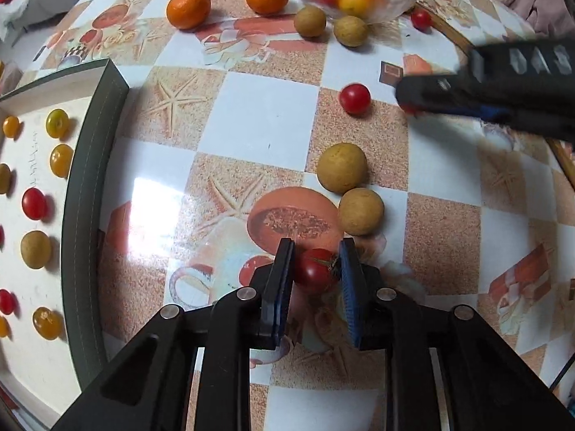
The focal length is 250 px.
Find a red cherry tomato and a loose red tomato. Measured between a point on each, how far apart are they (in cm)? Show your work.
Red cherry tomato: at (314, 270), depth ≈ 10.7 cm
Loose red tomato: at (355, 99), depth ≈ 14.9 cm
Offset in the image plane ≈ 9.3 cm
Depth offset = 14.9 − 10.7 = 4.2 cm
Straight-line distance = √(offset in the image plane² + depth offset²) = √(9.3² + 4.2²) = 10.2 cm
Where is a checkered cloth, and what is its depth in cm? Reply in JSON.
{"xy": [270, 117], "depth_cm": 15.3}
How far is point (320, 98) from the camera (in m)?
0.163
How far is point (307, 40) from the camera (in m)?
0.179
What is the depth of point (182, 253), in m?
0.120
